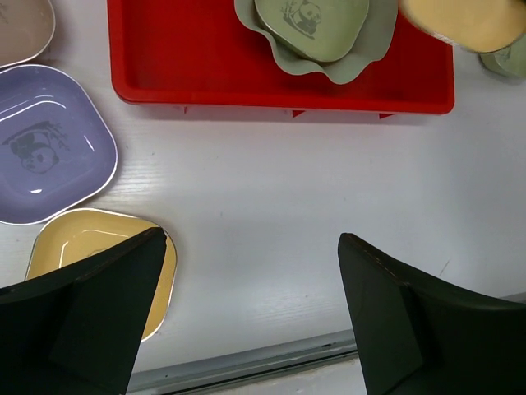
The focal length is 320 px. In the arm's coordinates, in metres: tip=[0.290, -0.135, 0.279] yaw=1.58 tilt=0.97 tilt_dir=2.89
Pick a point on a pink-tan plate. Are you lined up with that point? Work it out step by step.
Pink-tan plate: at (20, 28)
Spot straight below the gripper: (183, 220)
Error right in the picture ≈ -0.174 m
Error up in the picture ≈ 0.206 m
Picture right, in the arm's axes = (cos(yaw), sin(yaw)) = (cos(1.58), sin(1.58)) = (-0.009, 1.000)
Picture up, in the arm's axes = (-sin(yaw), cos(yaw)) = (-1.000, -0.009)
Move = error right × picture right + error up × picture up = -0.174 × (-0.009, 1.000) + 0.206 × (-1.000, -0.009) = (-0.204, -0.176) m
Goal = tip + move = (0.290, -0.135) + (-0.204, -0.176) = (0.086, -0.311) m
Length of the move = √((-0.204)² + (-0.176)²) = 0.269 m
Lined up (within 0.02 m)? 0.269 ≥ 0.02, so no
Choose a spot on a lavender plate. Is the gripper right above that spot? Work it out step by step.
Lavender plate: at (45, 144)
Spot straight below the gripper: (183, 220)
Error right in the picture ≈ -0.149 m
Error up in the picture ≈ 0.083 m
Picture right, in the arm's axes = (cos(yaw), sin(yaw)) = (cos(1.58), sin(1.58)) = (-0.009, 1.000)
Picture up, in the arm's axes = (-sin(yaw), cos(yaw)) = (-1.000, -0.009)
Move = error right × picture right + error up × picture up = -0.149 × (-0.009, 1.000) + 0.083 × (-1.000, -0.009) = (-0.082, -0.150) m
Goal = tip + move = (0.290, -0.135) + (-0.082, -0.150) = (0.208, -0.285) m
Length of the move = √((-0.082)² + (-0.150)²) = 0.171 m
Lined up (within 0.02 m)? 0.171 ≥ 0.02, so no
